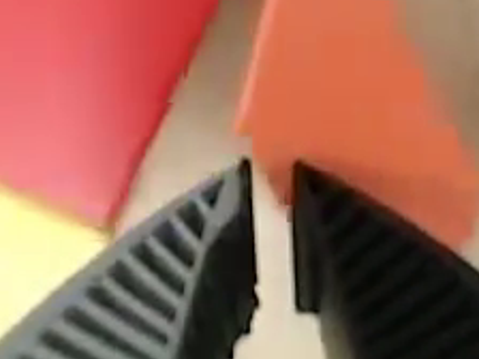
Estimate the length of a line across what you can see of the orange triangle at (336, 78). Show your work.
Physical size ~ 2.4 cm
Edges: (238, 127), (409, 43)
Size in the image = sqrt((409 - 238)**2 + (127 - 43)**2) = 191 px
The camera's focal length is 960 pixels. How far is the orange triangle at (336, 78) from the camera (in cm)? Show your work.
Distance = focal length * physical size / size in the image = 960 * 2.4 / 191 = 12.1 cm
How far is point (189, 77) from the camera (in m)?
0.126
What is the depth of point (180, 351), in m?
0.092
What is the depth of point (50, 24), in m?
0.117
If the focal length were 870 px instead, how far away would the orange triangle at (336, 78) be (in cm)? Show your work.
Distance = focal length * physical size / size in the image = 870 * 2.4 / 191 = 10.9 cm
